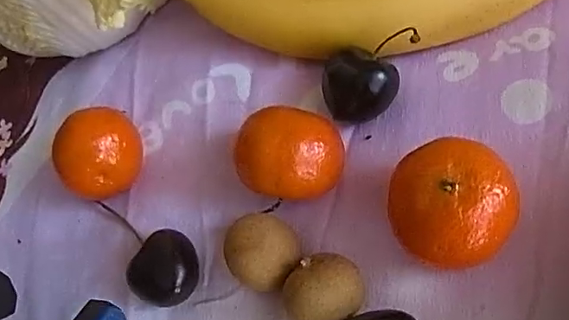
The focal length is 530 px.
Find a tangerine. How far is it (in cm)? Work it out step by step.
Pixel: (451, 193)
Opposite edges: (387, 202), (519, 202)
Apparent size = 519 - 387 = 132 px
Real size ≈ 4.3 cm
Depth = focal length × real size / apparent size = 530 × 4.3 / 132 = 17.3 cm
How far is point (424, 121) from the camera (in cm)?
21.1
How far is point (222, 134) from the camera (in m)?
0.23
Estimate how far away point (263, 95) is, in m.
0.23
